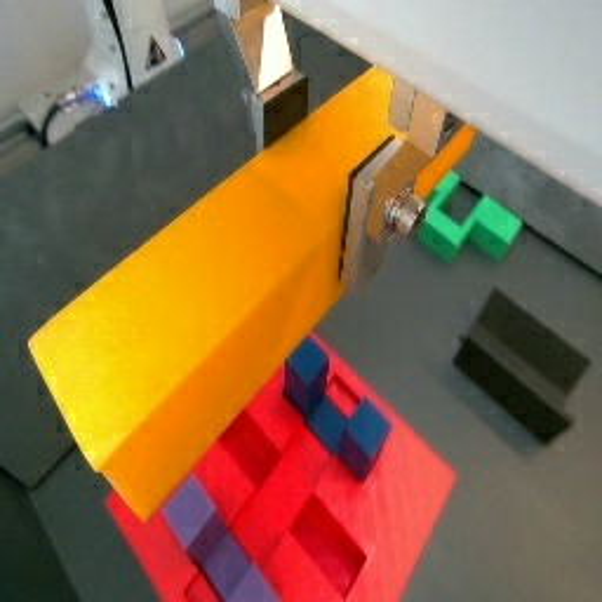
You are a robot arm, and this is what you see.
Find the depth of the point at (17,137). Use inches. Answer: about 27.5 in
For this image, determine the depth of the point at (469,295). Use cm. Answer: about 50.0 cm
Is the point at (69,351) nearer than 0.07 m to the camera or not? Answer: no
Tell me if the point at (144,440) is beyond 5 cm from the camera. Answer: yes
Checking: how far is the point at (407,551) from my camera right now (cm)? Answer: about 31.5 cm
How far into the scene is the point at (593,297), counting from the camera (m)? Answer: about 0.501 m
